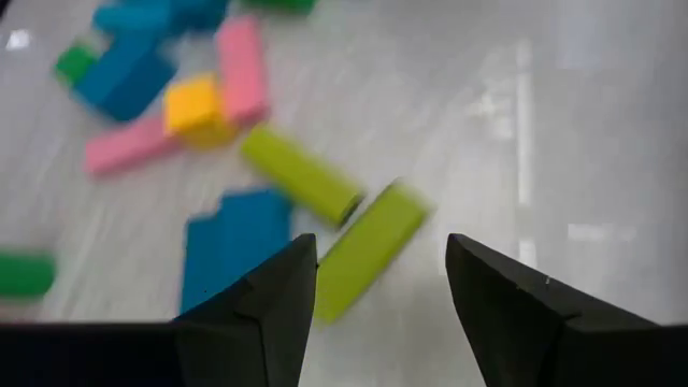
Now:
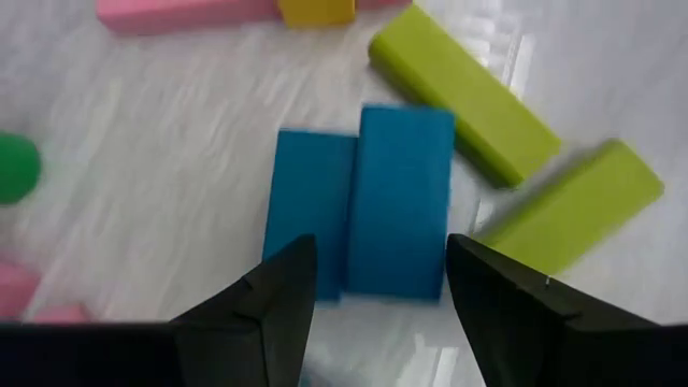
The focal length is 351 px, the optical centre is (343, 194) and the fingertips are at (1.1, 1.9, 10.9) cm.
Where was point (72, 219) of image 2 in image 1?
[73, 303]
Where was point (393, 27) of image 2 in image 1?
[251, 138]
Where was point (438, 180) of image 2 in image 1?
[275, 236]
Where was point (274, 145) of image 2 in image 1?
[186, 234]
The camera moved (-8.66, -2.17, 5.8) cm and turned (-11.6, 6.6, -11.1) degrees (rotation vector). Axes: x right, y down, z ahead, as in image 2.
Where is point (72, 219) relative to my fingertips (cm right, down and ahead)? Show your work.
Match in image 1: (73, 303)
Lens distortion: small
Without the rotation = (73, 303) rotated by (11.6, -6.6, 11.1) degrees = (1, 175)
Parallax in x = 1 − 72 = -71 px
Pixels from centre = 1 − 343 = -342 px
Depth = (focal length × move right − pixels from centre × move ahead) ÷ parallax = (351 × (-8.66) − (-342) × 5.8) ÷ (-71) = (-3039.66 − (-1983.6)) ÷ (-71) = -1056.06 ÷ (-71) = 14.9 cm
Right of the camera = (x − centre x) × depth ÷ focal length = (72 − 343) × 14.9 ÷ 351 = -11.5 cm
Down from the camera = (y − centre y) × depth ÷ focal length = (219 − 194) × 14.9 ÷ 351 = 1.1 cm
From the fingertips = (right, down, depth) − fingertips = (-11.5, 1.1, 14.9) − (1.1, 1.9, 10.9) = (-12.6, -0.8, 4.0) cm
Between the fingers? no
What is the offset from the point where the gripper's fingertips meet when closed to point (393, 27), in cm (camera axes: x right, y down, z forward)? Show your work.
Match in image 1: (251, 138)
Lens distortion: small
Without the rotation = (251, 138) rotated by (11.6, -6.6, 11.1) degrees = (220, 35)
Parallax in x = 220 − 393 = -173 px
Pixels from centre = 220 − 343 = -123 px
Depth = (focal length × move right − pixels from centre × move ahead) ÷ parallax = (351 × (-8.66) − (-123) × 5.8) ÷ (-173) = (-3039.66 − (-713.4)) ÷ (-173) = -2326.26 ÷ (-173) = 13.4 cm
Right of the camera = (x − centre x) × depth ÷ focal length = (393 − 343) × 13.4 ÷ 351 = 1.9 cm
Down from the camera = (y − centre y) × depth ÷ focal length = (27 − 194) × 13.4 ÷ 351 = -6.4 cm
From the fingertips = (right, down, depth) − fingertips = (1.9, -6.4, 13.4) − (1.1, 1.9, 10.9) = (0.8, -8.3, 2.5) cm
Between the fingers? no
